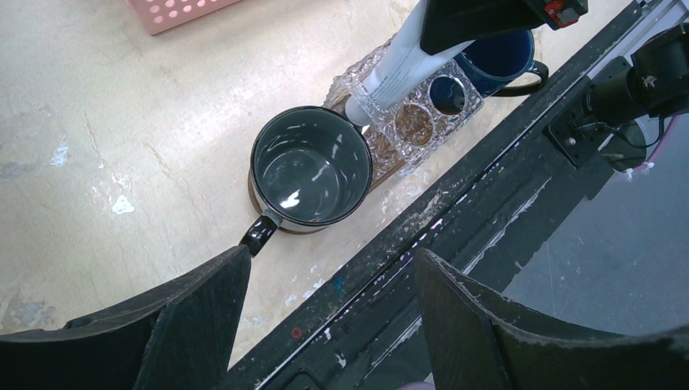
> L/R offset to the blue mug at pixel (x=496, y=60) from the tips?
Right 16.4 cm
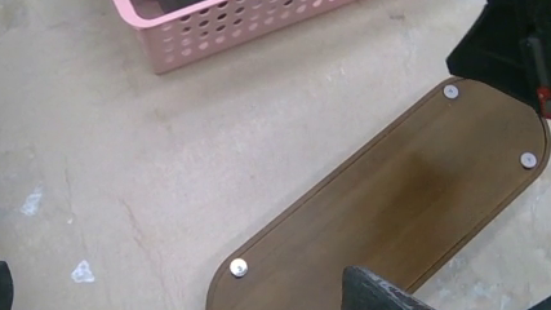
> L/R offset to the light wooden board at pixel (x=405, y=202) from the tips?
Right 15.6 cm
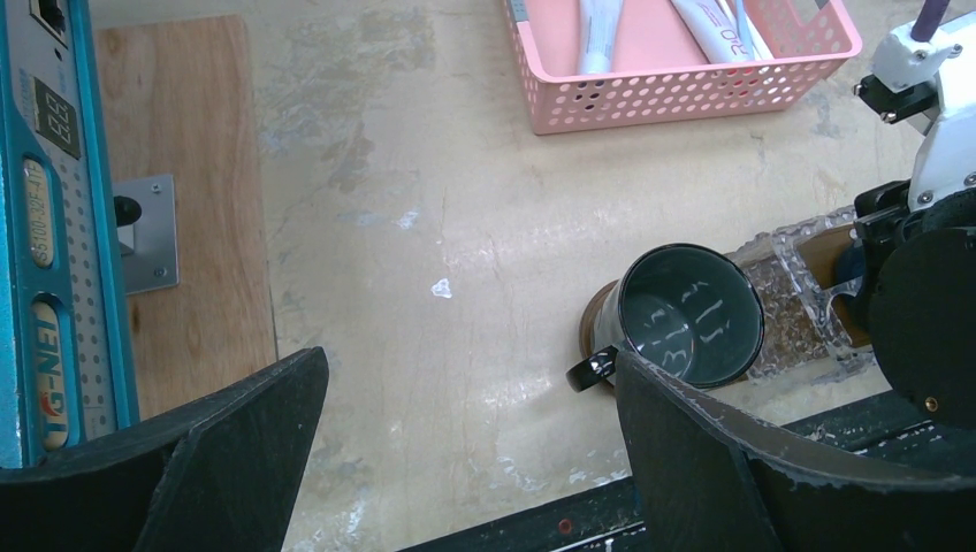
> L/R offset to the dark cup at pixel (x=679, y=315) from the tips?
Right 14.4 cm
